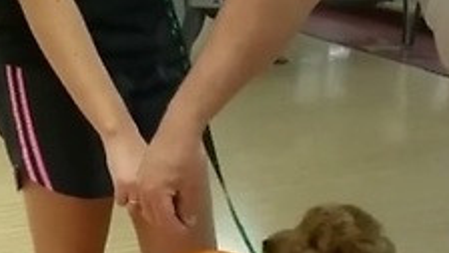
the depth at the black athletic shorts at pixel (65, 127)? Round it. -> about 324 centimeters
